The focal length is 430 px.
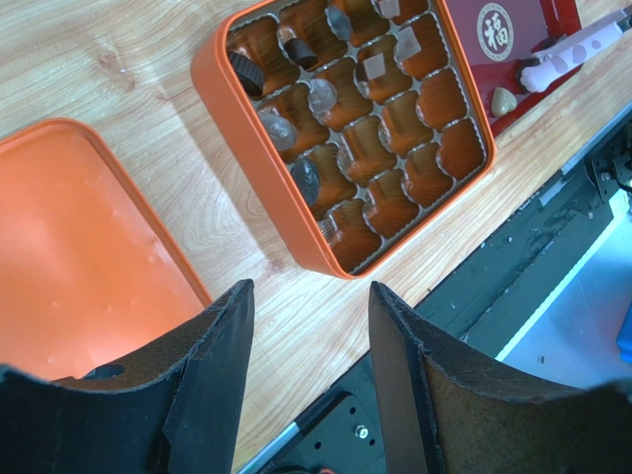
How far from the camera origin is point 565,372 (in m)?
0.528

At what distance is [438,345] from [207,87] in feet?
0.782

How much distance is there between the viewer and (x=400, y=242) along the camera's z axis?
315 mm

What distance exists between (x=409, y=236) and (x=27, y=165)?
24.8 centimetres

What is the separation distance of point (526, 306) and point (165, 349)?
481 mm

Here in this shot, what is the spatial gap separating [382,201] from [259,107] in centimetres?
12.6

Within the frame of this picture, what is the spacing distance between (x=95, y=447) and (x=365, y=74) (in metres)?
0.310

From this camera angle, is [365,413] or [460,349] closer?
[460,349]

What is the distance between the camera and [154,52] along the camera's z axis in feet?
0.898

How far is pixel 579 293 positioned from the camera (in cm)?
53.4

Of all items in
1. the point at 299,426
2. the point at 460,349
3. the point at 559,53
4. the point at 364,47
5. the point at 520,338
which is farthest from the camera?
the point at 520,338

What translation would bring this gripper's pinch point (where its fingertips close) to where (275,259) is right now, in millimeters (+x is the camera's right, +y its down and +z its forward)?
(-29, -3, 177)

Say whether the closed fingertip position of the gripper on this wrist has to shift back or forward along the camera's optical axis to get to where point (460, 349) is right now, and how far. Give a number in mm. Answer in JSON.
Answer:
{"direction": "back", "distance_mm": 61}

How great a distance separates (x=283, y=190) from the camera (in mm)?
274

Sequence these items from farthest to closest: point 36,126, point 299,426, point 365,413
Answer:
point 365,413, point 299,426, point 36,126

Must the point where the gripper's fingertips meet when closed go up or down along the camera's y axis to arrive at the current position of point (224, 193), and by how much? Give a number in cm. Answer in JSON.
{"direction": "up", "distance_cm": 5.1}

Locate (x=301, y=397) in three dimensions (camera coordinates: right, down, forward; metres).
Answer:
(-0.012, 0.131, 0.346)

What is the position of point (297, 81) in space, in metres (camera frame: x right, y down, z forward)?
(-0.011, -0.098, 0.272)

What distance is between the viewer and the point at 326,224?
339 millimetres

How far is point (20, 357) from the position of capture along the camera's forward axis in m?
0.244

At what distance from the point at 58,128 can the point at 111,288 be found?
0.329 feet

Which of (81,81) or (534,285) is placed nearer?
(81,81)

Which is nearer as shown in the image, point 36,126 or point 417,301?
point 36,126

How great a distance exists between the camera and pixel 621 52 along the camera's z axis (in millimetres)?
559

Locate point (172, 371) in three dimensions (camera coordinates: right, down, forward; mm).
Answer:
(-25, 23, 73)

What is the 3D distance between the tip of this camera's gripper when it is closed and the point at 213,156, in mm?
180

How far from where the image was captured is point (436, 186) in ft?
1.159
